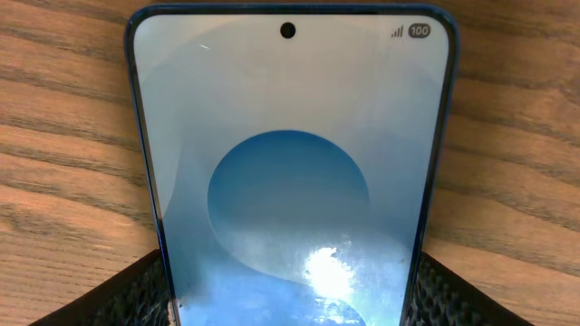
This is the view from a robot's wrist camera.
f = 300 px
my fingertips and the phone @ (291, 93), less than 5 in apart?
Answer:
yes
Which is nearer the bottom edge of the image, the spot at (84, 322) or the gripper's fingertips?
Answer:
the spot at (84, 322)
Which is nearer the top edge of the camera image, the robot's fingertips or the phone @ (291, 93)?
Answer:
the phone @ (291, 93)
